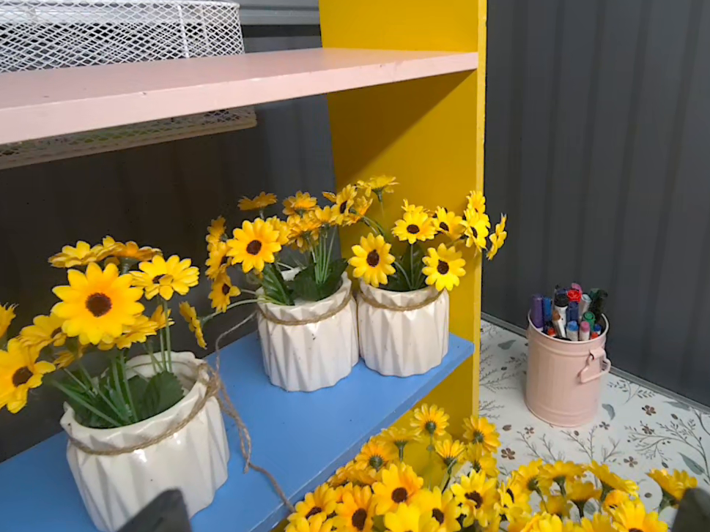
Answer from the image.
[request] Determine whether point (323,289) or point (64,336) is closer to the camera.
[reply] Point (64,336)
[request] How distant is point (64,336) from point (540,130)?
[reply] 62.8 centimeters
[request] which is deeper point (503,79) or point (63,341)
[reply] Point (503,79)
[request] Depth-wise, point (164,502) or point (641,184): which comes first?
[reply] Point (164,502)
